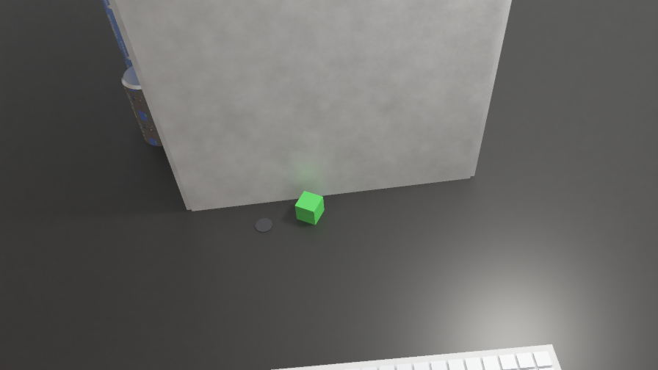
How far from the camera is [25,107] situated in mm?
976

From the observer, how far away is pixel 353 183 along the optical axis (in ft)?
2.601

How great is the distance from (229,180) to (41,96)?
472mm

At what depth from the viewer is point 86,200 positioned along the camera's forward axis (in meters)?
0.821

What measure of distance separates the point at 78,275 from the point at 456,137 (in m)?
0.535

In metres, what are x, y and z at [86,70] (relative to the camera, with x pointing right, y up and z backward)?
(-0.455, 0.214, -1.041)

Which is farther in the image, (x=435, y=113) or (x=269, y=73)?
(x=435, y=113)

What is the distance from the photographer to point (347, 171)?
0.772 m

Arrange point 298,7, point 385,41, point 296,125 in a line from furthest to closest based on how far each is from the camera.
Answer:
1. point 296,125
2. point 385,41
3. point 298,7

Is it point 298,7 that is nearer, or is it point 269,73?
point 298,7

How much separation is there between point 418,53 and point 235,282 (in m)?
0.363

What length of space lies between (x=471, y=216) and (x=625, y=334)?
0.758ft

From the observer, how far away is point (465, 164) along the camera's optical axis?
2.589 feet

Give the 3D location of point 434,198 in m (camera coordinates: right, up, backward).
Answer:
(0.150, -0.019, -0.790)

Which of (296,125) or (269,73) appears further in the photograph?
(296,125)

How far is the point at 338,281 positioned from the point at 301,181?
0.154 m

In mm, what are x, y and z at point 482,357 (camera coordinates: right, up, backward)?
(169, -191, -612)

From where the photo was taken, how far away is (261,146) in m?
0.719

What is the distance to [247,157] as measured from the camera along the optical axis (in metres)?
0.731

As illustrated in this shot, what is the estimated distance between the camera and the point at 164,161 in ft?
2.845

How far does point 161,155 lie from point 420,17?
0.474 m

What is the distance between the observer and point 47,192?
0.835 meters

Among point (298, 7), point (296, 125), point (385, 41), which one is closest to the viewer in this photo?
point (298, 7)
